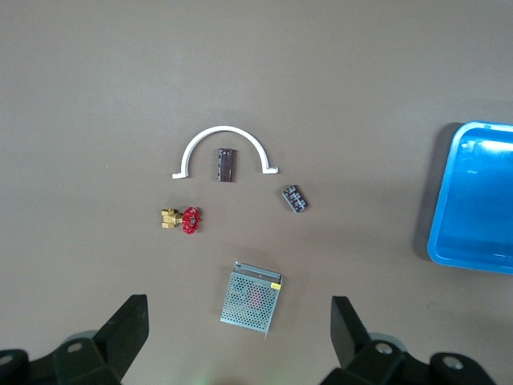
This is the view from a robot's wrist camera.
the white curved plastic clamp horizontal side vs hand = Right.
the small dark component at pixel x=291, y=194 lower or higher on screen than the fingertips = Higher.
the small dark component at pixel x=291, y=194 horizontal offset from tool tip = Right by 69 mm.
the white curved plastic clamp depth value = 573 mm.
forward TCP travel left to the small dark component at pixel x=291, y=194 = 416 mm.
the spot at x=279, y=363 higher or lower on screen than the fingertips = Lower.
